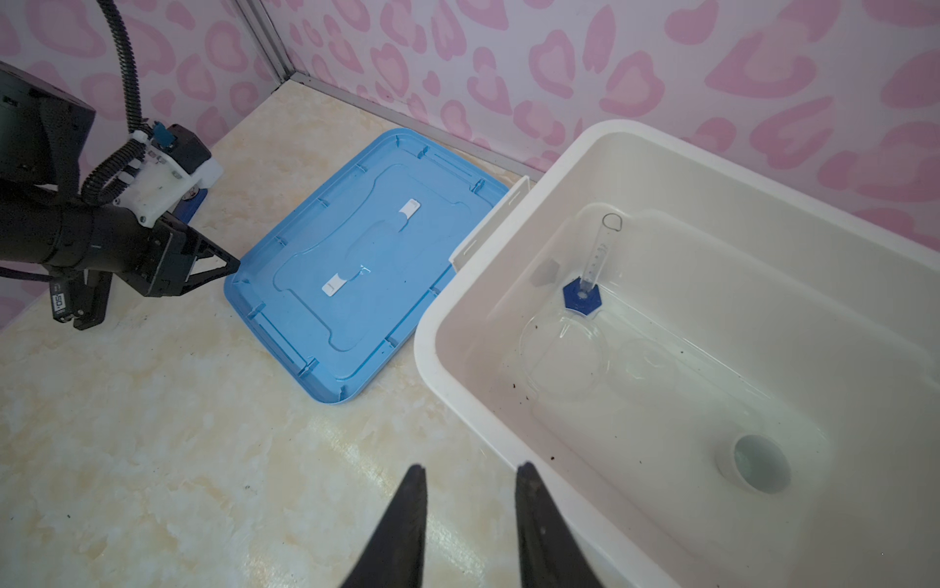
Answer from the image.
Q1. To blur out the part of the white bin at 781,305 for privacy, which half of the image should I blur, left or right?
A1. right

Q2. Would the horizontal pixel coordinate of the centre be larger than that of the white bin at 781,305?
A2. no

